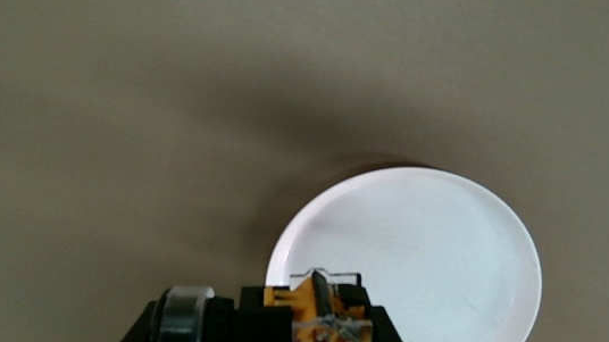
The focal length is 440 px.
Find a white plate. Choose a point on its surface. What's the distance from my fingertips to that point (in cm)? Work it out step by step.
Where the fingertips would meet: at (271, 323), depth ≈ 16.4 cm
White plate: at (442, 252), depth ≈ 30.6 cm
Forward = object depth - fingertip depth = 30.6 - 16.4 = 14.2 cm
Right of the fingertips ≈ 11.0 cm
Down from the fingertips ≈ 0.3 cm
Distance = sqrt(forward^2 + right^2 + down^2) = sqrt(14.2^2 + 11.0^2 + 0.3^2) = 18.0 cm
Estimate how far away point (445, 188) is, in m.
0.289
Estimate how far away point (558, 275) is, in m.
0.310
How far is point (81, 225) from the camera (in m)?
0.316
